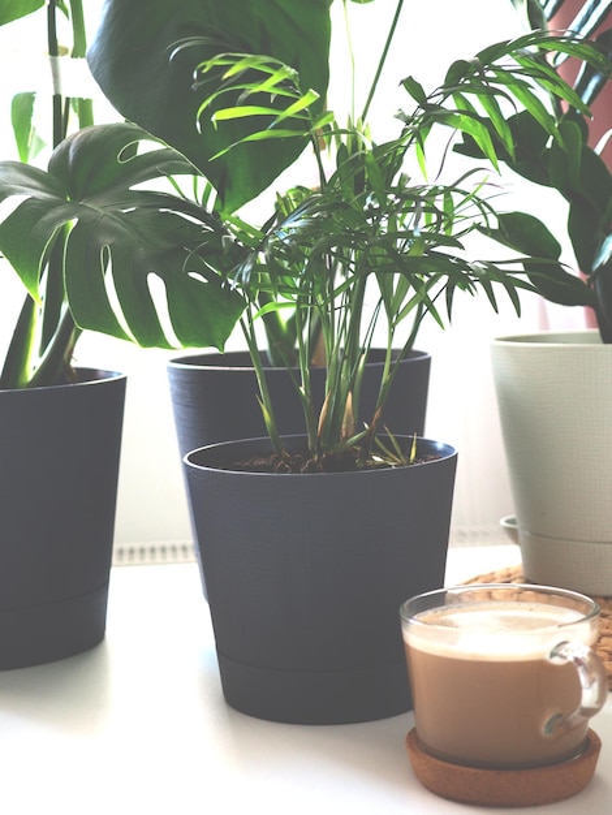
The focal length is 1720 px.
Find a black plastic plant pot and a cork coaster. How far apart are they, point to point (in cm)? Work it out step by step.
Black plastic plant pot: at (318, 578), depth ≈ 88.7 cm
Cork coaster: at (503, 780), depth ≈ 80.6 cm
Difference across the image ≈ 12.2 cm
Depth difference = 88.7 - 80.6 = 8.1 cm
Straight-line distance = √(difference across the image² + depth difference²) = √(12.2² + 8.1²) = 14.6 cm
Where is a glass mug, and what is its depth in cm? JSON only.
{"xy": [501, 672], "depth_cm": 79.7}
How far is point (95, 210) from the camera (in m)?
0.952
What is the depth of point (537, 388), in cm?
108.1
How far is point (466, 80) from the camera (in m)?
0.904
